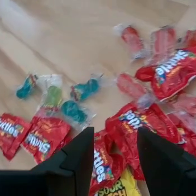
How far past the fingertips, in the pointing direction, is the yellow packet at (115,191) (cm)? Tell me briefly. That'd be 6.0cm.
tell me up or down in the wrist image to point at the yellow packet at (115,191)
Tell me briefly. I'd say down.
